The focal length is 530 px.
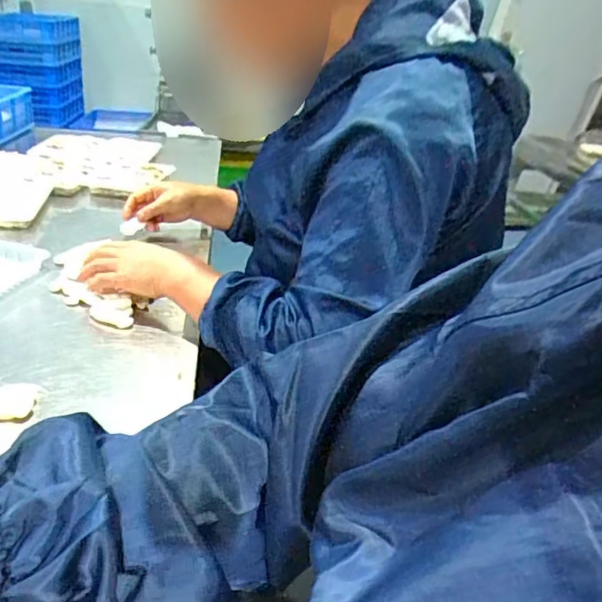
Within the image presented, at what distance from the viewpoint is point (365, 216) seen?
0.60 meters

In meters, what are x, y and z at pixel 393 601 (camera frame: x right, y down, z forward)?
(0.035, 0.112, 0.190)

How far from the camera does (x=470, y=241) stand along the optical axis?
0.71 meters

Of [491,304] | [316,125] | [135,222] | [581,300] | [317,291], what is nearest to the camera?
[581,300]

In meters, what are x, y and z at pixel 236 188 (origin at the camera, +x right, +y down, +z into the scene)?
(-0.124, -0.185, 0.997)

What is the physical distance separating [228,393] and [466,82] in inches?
18.50

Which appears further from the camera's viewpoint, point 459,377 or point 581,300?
point 459,377

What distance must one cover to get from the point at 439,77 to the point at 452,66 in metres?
0.02

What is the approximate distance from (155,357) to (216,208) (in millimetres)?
414

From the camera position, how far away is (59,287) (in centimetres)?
70.8

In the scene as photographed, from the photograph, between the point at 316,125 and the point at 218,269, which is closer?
the point at 316,125

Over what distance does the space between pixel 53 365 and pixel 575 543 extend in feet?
1.72

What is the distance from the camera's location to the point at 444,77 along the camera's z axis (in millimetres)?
651

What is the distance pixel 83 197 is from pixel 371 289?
70.6cm

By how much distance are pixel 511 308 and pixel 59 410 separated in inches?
17.35

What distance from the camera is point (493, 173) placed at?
726 mm

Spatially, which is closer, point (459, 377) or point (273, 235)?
point (459, 377)

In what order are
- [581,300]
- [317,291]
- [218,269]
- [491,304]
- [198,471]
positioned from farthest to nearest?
[218,269] > [317,291] > [198,471] > [491,304] > [581,300]

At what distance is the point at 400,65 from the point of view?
65.0 centimetres

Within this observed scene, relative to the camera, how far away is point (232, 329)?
63.8cm

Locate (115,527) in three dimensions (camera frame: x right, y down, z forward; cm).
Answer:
(-9.4, 11.5, 24.2)

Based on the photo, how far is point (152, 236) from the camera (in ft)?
3.05

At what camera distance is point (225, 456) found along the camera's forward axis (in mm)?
286
